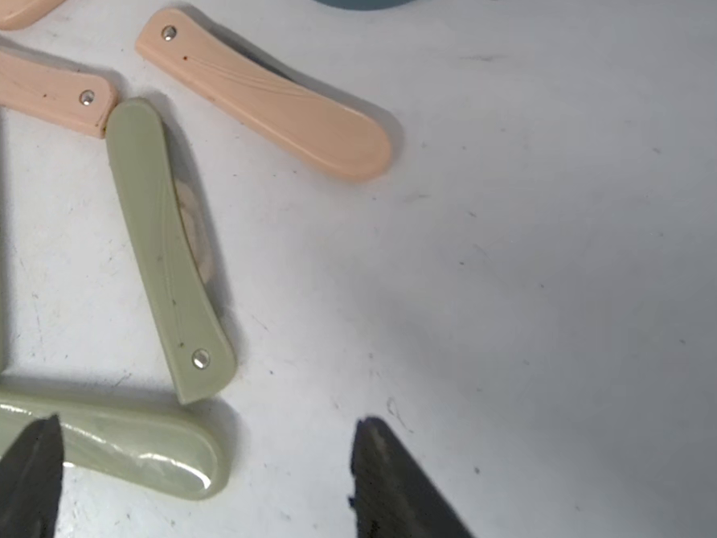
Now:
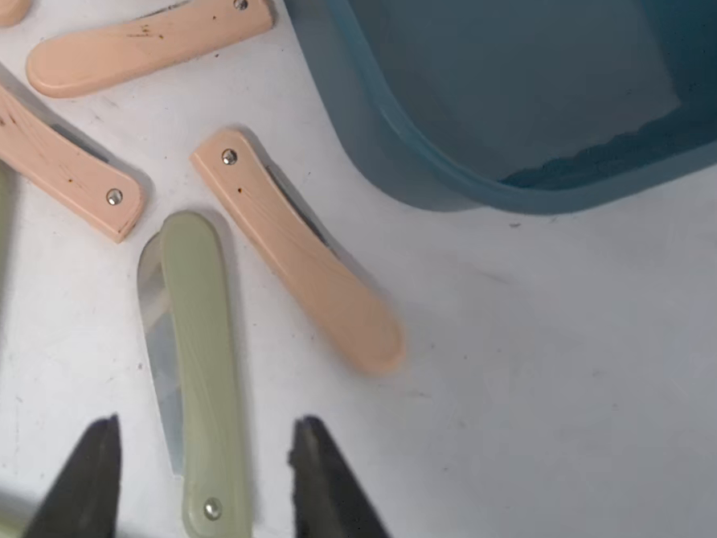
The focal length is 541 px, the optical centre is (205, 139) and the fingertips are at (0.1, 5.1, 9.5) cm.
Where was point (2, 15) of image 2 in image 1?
out of view
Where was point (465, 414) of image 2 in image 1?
[477, 203]
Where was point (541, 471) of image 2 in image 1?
[578, 239]
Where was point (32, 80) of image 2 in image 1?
out of view
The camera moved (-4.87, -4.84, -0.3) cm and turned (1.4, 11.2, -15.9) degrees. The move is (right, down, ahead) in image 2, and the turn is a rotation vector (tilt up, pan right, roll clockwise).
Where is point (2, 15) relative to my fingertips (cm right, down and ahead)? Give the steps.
Match in image 1: out of view, so can't triangulate
Depth ≈ 21.3 cm
Right of the camera ≈ -8.0 cm
Down from the camera ≈ -4.6 cm
Offset = (right, down, depth) - fingertips = (-8.0, -4.6, 21.3) - (0.1, 5.1, 9.5) = (-8.1, -9.7, 11.8) cm
Between the fingers? no
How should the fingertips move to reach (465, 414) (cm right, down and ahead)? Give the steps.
Match in image 1: (477, 203)
Lens distortion: small, but non-square pixels can throw off triangulation
Depth ≈ 18.9 cm
Right of the camera ≈ 9.1 cm
Down from the camera ≈ 9.0 cm
Offset = (right, down, depth) - fingertips = (9.1, 9.0, 18.9) - (0.1, 5.1, 9.5) = (9.0, 3.9, 9.4) cm
Between the fingers? no
